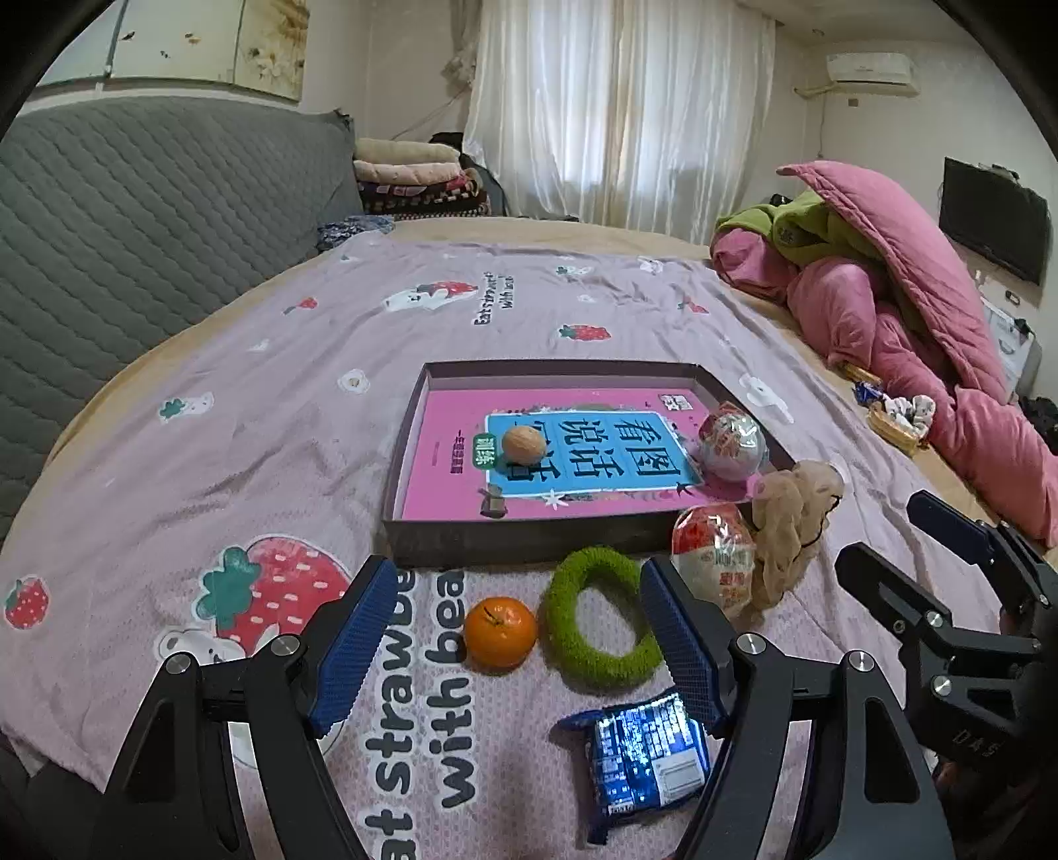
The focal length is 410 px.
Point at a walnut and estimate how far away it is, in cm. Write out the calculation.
Pixel: (524, 445)
Endpoints: (501, 445), (546, 445)
Apparent span = 546 - 501 = 45 px
Real span ~ 3.3 cm
Distance from the camera = focal length * real span / apparent span = 410 * 3.3 / 45 = 30.1 cm
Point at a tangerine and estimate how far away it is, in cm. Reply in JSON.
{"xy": [498, 631], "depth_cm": 18.8}
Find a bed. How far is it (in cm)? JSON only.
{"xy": [198, 411], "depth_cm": 34.6}
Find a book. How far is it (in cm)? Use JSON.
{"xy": [568, 464], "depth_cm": 31.7}
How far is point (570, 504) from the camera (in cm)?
27.9
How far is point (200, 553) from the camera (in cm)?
21.0
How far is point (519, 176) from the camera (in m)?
2.24
